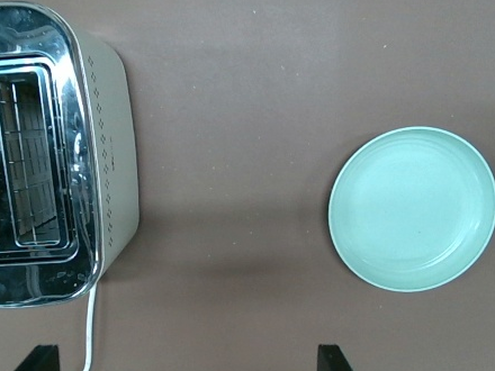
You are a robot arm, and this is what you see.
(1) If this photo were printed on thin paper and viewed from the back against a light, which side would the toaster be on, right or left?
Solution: right
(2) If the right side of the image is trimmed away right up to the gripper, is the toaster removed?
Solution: no
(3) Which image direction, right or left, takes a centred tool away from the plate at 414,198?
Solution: left
